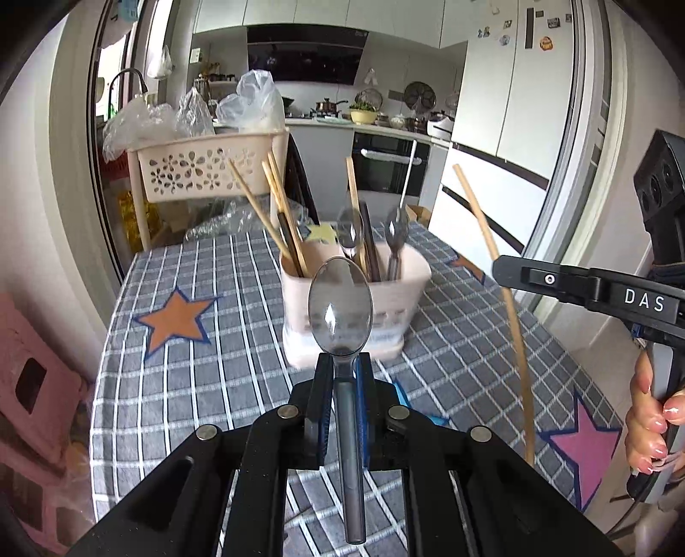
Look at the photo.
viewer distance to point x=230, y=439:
2.7 inches
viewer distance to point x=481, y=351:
14.4 inches
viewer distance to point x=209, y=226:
21.9 inches
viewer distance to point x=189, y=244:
20.2 inches
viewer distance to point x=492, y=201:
40.4 inches
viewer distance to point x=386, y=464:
2.6 inches
